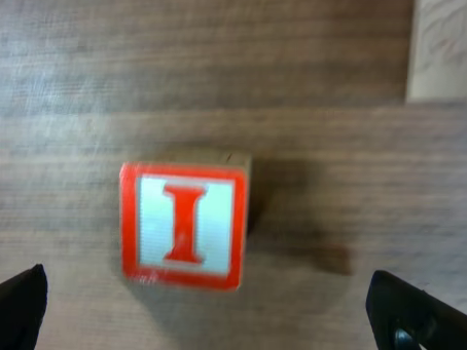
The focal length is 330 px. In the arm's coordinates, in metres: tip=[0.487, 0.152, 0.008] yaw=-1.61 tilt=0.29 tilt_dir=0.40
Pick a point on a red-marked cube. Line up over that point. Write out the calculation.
Red-marked cube: pixel (183, 190)
Going straight down, the gripper lands at: (212, 262)
Error right in the image ≈ -0.003 m
Error up in the image ≈ 0.032 m
Image right, in the arm's axes = (cos(yaw), sin(yaw)) = (cos(-1.61), sin(-1.61)) = (-0.039, -0.999)
Image up, in the arm's axes = (-sin(yaw), cos(yaw)) = (0.999, -0.039)
Move = error right * image right + error up * image up = -0.003 * (-0.039, -0.999) + 0.032 * (0.999, -0.039) = (0.032, 0.002) m
Target = tip + move = (0.487, 0.152) + (0.032, 0.002) = (0.519, 0.154) m
Length of the move = sqrt(0.032^2 + 0.002^2) = 0.032 m
Lined up before moving (within 0.02 m)? 0.032 >= 0.02, so no
